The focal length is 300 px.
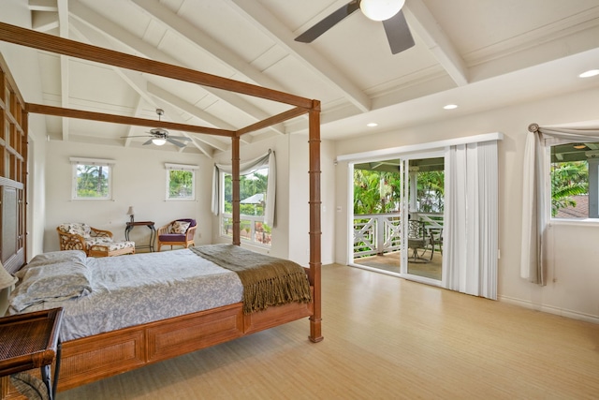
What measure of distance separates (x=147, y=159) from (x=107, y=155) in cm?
82

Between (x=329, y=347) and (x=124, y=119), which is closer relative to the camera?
(x=329, y=347)

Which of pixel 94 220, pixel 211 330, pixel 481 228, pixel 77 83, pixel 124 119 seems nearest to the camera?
pixel 211 330

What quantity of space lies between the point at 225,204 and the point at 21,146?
16.8 feet

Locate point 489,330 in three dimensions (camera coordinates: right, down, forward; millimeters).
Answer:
(1859, 1276, 2961)

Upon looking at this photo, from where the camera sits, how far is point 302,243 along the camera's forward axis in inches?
216

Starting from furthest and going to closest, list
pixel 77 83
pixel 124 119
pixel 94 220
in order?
1. pixel 94 220
2. pixel 77 83
3. pixel 124 119

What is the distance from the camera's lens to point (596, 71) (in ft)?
8.91

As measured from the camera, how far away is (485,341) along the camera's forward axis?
8.97 feet

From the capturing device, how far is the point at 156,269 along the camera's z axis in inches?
108

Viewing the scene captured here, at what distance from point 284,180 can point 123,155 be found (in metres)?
4.14

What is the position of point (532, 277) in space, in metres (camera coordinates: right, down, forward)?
(2.64, 0.88, 3.43)

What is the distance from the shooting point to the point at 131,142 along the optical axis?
706 cm

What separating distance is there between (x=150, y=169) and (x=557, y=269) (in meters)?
7.76

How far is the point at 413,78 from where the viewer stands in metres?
3.36

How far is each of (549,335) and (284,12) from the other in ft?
12.9

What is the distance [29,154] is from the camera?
13.4 feet

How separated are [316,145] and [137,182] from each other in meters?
5.88

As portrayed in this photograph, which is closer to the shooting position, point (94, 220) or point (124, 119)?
point (124, 119)

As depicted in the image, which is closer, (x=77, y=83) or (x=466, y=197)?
(x=466, y=197)

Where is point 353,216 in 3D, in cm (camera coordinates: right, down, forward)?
(104, 33, 584)

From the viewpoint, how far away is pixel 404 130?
4.80 metres

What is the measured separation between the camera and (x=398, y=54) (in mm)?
3104
